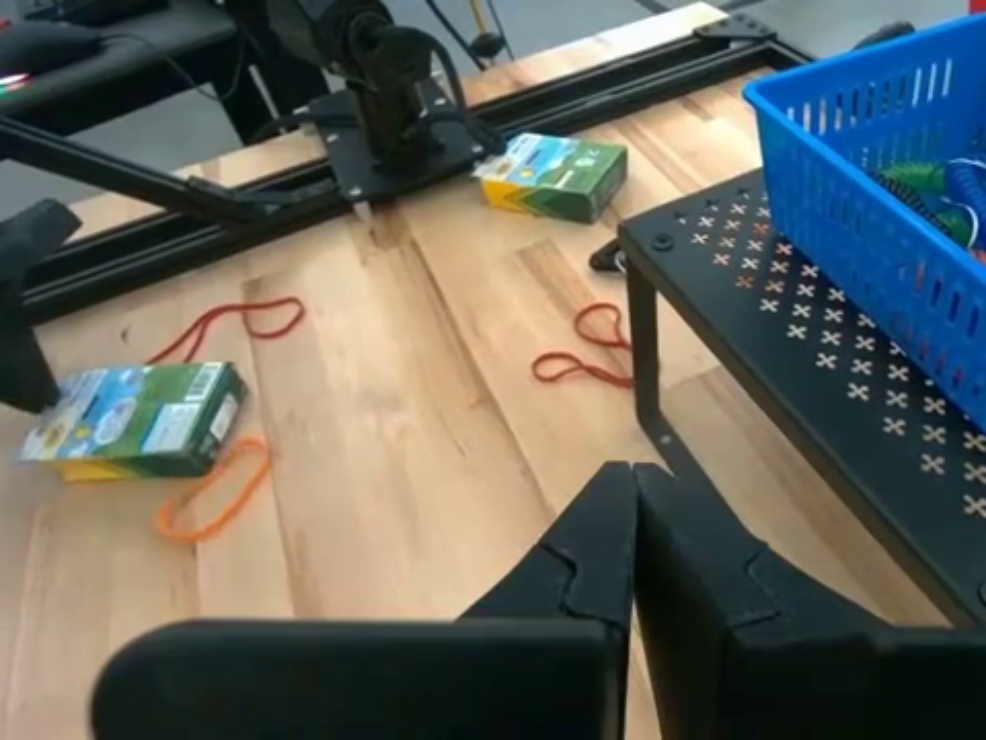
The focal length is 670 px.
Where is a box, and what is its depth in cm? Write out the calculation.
Position in the image: (138, 422)
Edge pixels: (38, 426), (233, 417)
Span in pixels = √((233 − 38)² + (426 − 417)²) = 195 px
Actual span ≈ 11.5 cm
Depth = focal length × actual span ÷ span in pixels = 670 × 11.5 ÷ 195 = 39.5 cm
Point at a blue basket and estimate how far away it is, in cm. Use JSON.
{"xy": [982, 85], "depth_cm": 26.0}
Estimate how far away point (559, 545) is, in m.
0.074
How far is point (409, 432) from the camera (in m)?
0.401
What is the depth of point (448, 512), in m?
0.361
